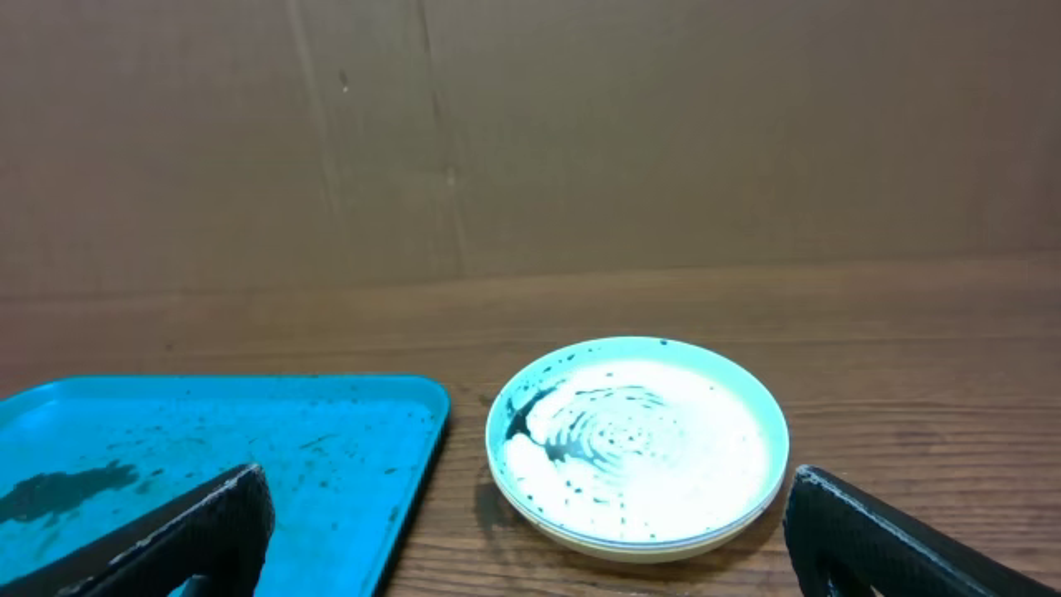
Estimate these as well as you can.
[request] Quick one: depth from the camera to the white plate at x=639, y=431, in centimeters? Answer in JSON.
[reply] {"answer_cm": 35.1}
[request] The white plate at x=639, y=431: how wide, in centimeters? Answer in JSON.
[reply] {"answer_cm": 17.8}
